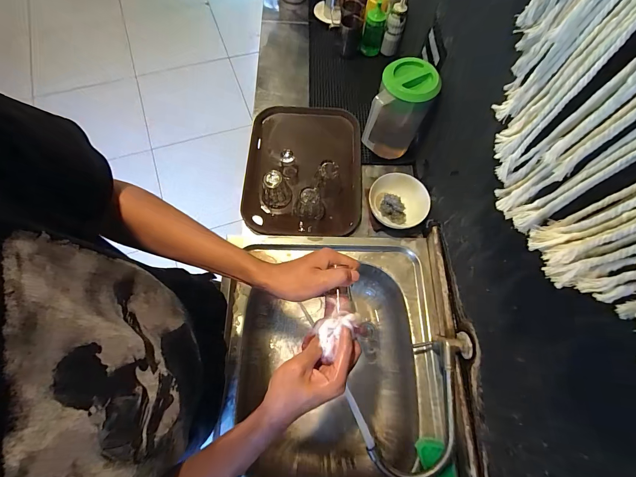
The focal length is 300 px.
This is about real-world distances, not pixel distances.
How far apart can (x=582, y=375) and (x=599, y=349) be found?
0.124ft

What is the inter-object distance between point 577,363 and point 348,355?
261 mm

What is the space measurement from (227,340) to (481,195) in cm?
58.0

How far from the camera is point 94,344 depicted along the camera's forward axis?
248 mm

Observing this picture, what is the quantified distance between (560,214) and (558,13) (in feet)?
0.662

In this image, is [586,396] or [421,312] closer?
[586,396]

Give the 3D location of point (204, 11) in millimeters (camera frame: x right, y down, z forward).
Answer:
(-848, -1698, 2277)

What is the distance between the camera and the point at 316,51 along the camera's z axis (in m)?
1.096

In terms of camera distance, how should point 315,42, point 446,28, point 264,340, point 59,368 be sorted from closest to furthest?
1. point 59,368
2. point 446,28
3. point 264,340
4. point 315,42

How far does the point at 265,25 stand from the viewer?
3.661 feet

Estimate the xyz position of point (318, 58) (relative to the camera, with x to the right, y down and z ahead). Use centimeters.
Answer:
(0.2, -65.6, 110.8)

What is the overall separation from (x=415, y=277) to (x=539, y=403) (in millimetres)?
357

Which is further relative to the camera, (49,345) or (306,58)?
(306,58)

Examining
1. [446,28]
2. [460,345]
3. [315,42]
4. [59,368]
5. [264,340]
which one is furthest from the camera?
[315,42]

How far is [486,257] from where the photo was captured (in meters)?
0.518

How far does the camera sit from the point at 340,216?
2.584ft

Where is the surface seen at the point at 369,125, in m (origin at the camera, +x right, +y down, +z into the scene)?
(0.123, -0.273, 0.731)

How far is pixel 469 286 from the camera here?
57.3 cm

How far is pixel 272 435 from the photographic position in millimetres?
346

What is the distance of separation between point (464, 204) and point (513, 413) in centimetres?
36.1

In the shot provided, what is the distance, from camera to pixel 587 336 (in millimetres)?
339

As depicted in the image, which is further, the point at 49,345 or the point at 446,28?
the point at 446,28

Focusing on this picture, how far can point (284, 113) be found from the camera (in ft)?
2.952
